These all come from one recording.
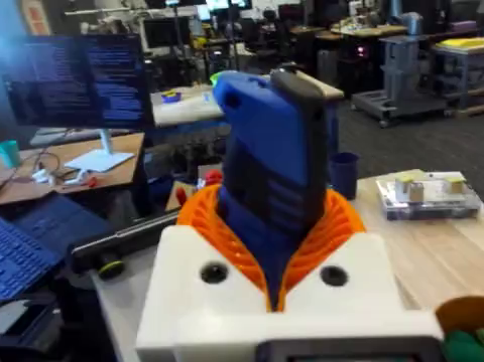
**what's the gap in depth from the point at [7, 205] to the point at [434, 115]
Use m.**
2.37 meters

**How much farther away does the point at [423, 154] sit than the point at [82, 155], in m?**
1.18 meters

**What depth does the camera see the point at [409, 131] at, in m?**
3.36 meters

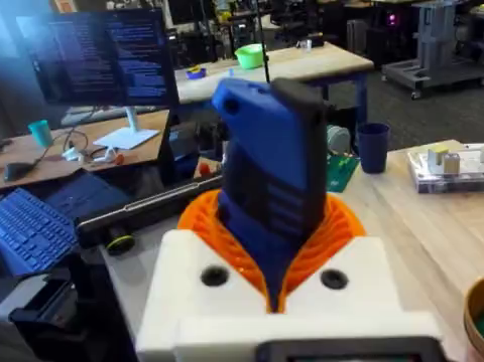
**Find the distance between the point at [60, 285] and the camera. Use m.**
0.38 meters

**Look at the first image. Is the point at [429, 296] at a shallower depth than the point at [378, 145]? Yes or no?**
yes

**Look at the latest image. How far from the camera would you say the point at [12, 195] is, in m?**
1.04 meters

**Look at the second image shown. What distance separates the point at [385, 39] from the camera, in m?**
4.10 meters

